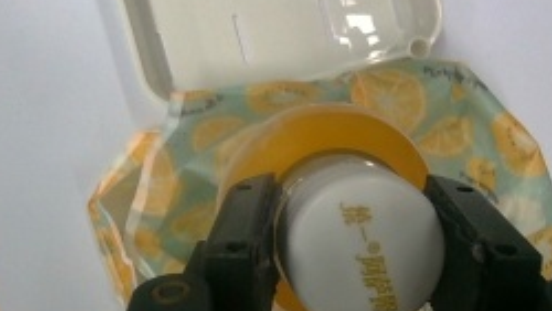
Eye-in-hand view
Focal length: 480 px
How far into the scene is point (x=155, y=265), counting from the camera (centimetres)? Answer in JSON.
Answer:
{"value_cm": 30.8}
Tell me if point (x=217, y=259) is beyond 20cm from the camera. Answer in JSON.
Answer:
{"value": false}
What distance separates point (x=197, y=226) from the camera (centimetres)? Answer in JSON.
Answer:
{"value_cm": 33.7}
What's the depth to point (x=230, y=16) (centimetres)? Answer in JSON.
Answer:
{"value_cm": 34.8}
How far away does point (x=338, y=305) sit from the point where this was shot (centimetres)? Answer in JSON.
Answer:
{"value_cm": 8.7}
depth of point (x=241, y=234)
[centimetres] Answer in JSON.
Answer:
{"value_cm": 8.3}
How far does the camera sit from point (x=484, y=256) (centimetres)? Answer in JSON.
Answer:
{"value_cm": 7.6}
